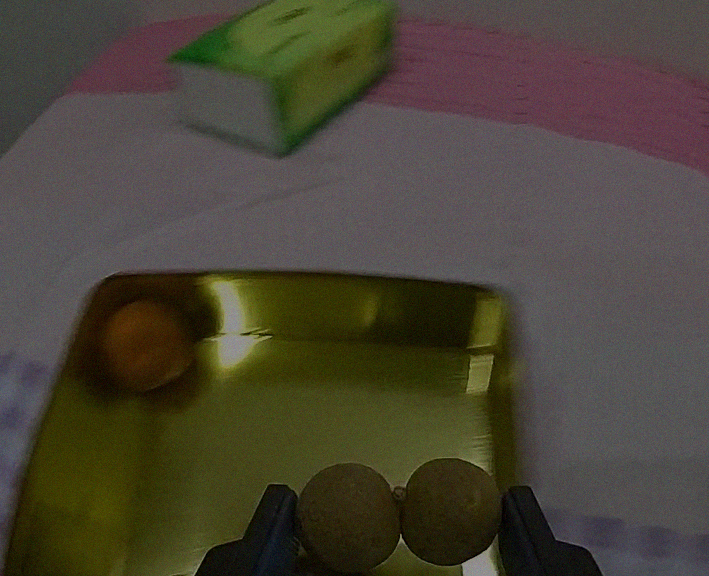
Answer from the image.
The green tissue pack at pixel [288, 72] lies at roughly 29.1 cm from the camera.
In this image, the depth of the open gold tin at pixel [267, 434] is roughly 21.4 cm.
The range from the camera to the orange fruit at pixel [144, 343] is 21.3 cm.
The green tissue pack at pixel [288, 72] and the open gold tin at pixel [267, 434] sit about 20.2 cm from each other.
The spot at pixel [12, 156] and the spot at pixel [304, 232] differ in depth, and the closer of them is the spot at pixel [304, 232].
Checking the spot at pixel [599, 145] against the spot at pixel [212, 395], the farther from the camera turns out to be the spot at pixel [599, 145].
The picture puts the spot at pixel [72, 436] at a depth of 19.1 cm.
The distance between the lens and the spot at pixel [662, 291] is 24.7 cm.
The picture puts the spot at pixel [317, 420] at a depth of 21.6 cm.
